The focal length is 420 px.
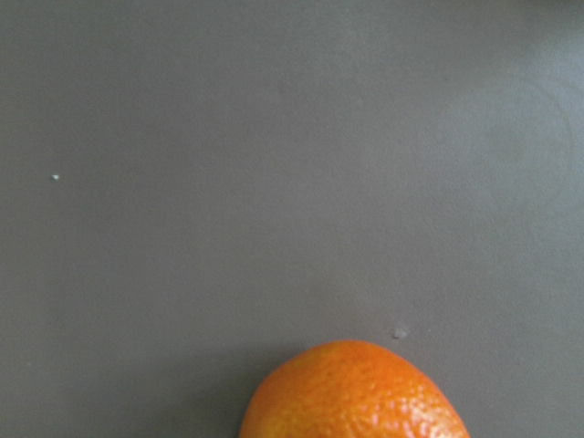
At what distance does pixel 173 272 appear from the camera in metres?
0.161

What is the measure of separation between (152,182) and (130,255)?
2.9 centimetres

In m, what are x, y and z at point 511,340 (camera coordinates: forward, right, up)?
(0.167, 0.086, -0.049)

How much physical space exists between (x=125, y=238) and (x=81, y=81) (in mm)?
63

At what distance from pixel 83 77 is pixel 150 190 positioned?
0.051 meters

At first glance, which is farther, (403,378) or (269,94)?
(269,94)

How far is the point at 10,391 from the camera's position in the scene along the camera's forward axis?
0.511 feet

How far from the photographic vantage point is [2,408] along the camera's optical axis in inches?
6.12

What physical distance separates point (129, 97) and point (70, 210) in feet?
0.160

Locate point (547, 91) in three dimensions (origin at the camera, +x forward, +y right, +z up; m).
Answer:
(0.172, 0.104, 0.052)

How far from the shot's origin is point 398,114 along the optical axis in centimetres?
16.9

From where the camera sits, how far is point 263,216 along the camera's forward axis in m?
0.164

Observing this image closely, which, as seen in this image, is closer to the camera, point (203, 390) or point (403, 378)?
point (403, 378)

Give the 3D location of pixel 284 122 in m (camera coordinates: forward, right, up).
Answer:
(0.166, -0.004, 0.037)

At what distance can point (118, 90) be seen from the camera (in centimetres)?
16.3

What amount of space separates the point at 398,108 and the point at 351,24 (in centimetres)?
3.9

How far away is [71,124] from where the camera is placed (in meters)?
0.162

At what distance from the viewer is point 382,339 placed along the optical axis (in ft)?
0.538

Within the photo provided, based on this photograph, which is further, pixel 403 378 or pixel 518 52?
pixel 518 52

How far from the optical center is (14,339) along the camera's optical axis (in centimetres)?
15.7
